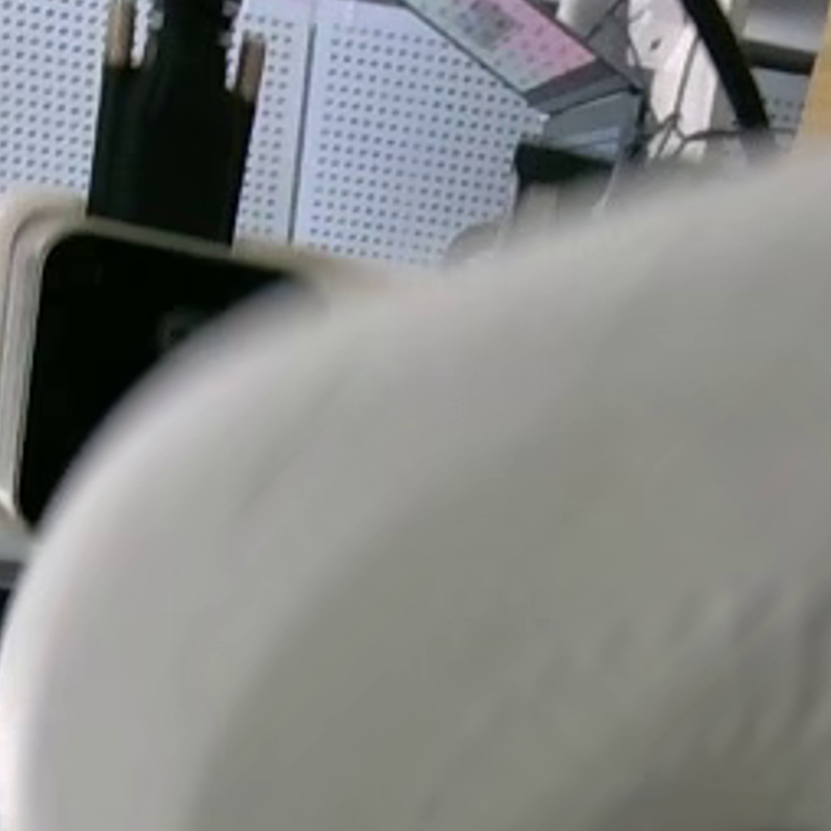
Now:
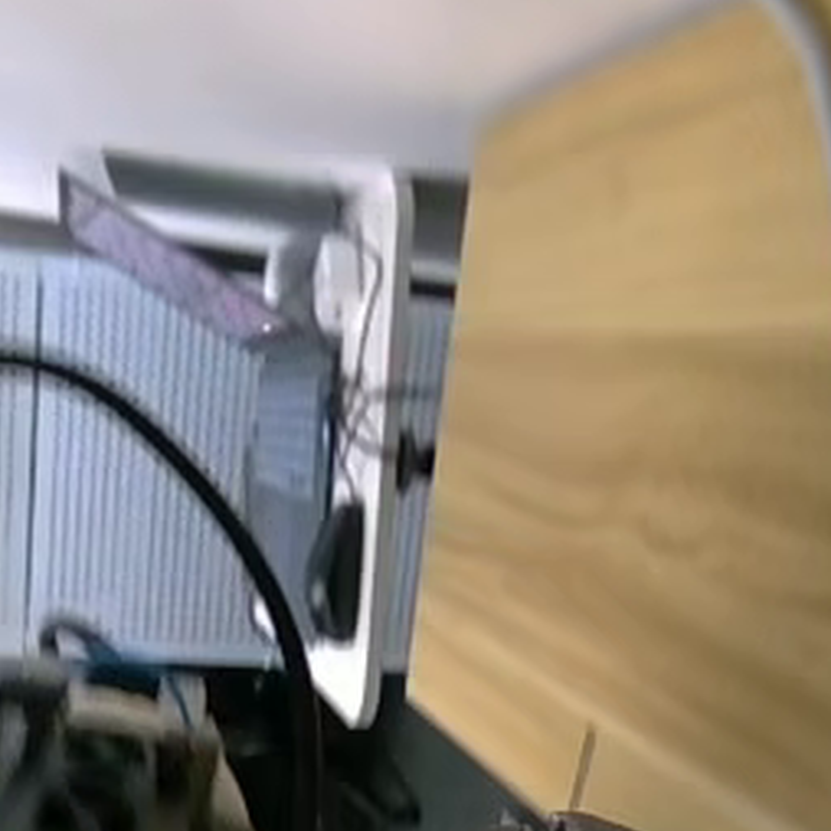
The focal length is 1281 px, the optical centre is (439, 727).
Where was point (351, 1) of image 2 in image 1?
out of view
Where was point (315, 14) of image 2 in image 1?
out of view
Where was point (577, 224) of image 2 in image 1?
out of view
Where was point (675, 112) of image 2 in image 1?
out of view
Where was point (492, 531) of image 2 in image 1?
out of view
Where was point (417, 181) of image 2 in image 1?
out of view
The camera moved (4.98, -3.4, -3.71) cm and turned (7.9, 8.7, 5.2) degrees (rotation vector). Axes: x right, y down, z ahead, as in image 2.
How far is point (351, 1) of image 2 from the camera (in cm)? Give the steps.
Match in image 1: out of view, so can't triangulate
Depth by eye ≈ 48.0 cm
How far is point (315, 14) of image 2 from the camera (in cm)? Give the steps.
Match in image 1: out of view, so can't triangulate
Depth by eye ≈ 50.8 cm
